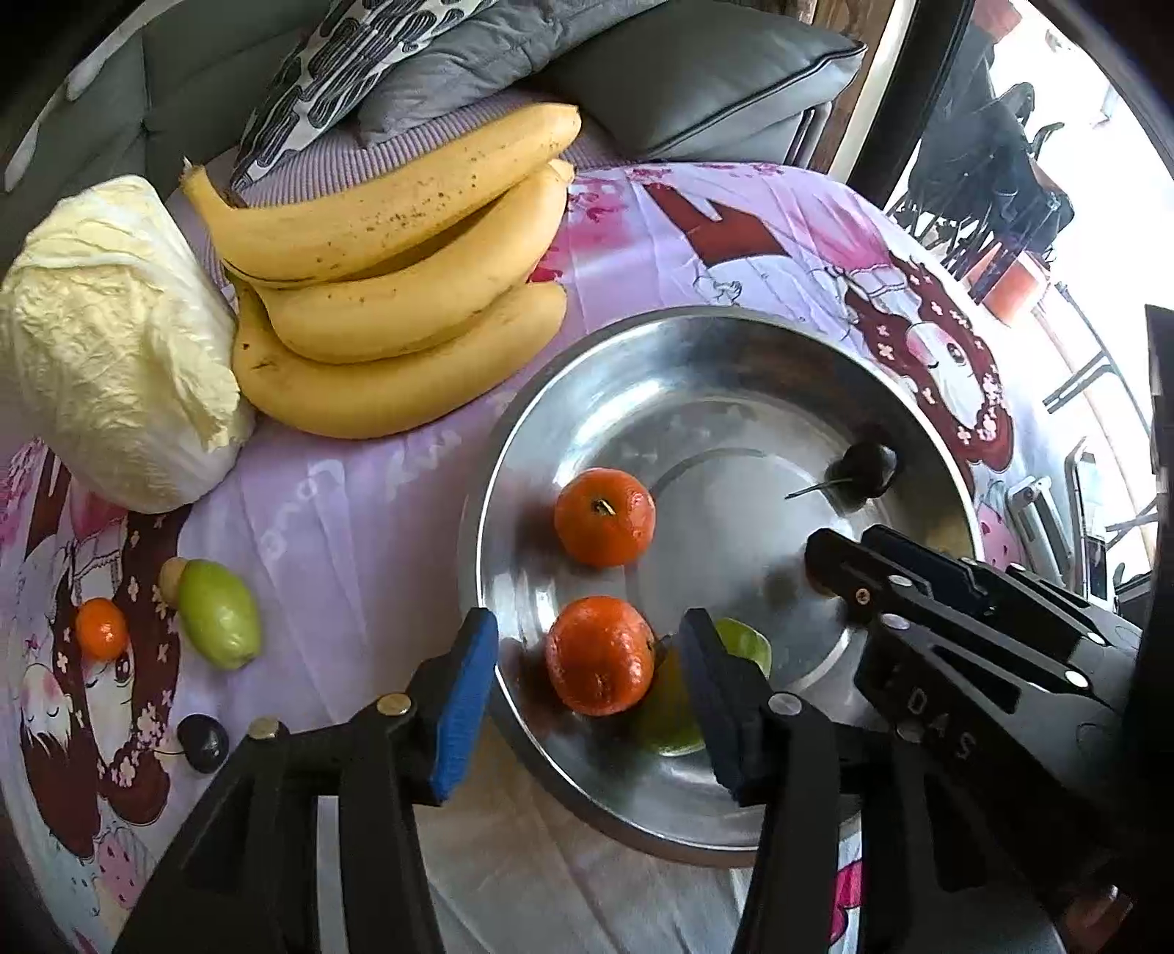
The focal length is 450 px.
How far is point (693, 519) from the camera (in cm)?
19.2
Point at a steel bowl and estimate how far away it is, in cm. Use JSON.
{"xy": [514, 456], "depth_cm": 16.6}
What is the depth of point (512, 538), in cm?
16.6
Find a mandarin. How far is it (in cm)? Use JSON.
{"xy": [600, 655], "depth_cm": 13.4}
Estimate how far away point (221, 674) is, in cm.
15.0
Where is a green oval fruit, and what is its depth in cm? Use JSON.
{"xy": [219, 613], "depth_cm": 13.7}
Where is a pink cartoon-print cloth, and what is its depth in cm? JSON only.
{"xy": [353, 529], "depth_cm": 17.9}
